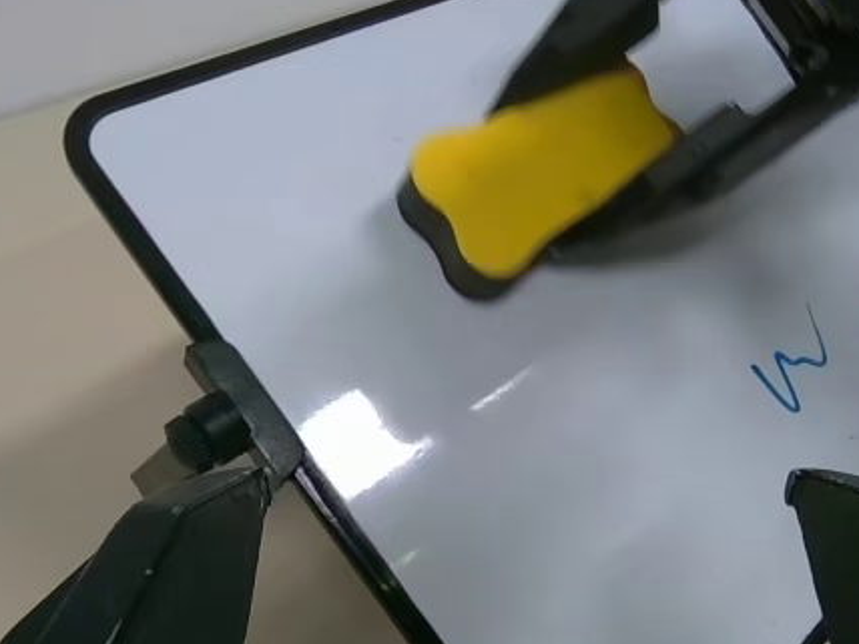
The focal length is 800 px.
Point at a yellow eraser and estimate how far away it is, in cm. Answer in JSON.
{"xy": [492, 191], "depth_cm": 17.9}
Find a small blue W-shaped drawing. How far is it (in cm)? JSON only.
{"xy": [785, 362], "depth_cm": 22.3}
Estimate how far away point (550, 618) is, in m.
0.174
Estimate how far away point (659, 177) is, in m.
0.178
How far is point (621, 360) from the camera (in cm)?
20.1
